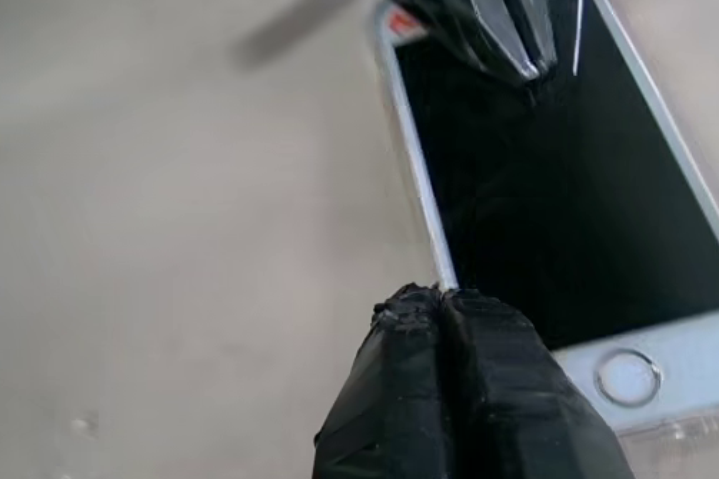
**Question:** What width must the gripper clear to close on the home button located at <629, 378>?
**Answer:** 1.1 centimetres

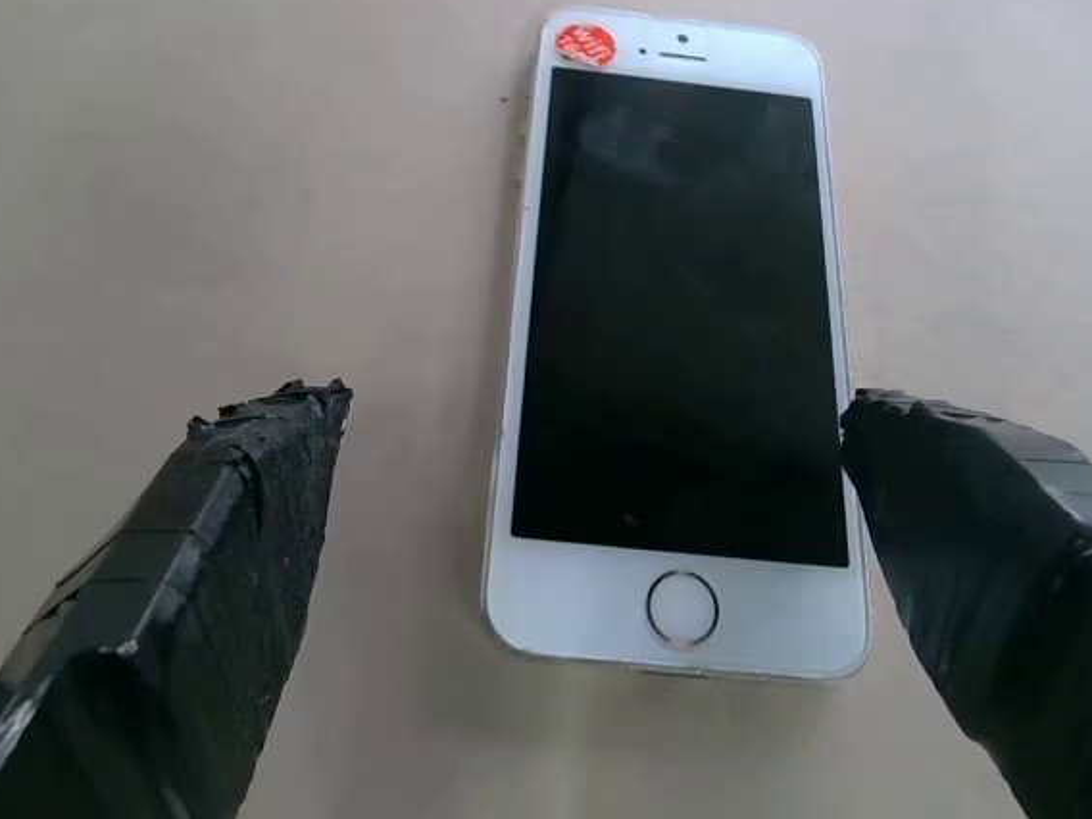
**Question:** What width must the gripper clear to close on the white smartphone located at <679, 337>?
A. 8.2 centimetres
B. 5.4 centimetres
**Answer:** B.

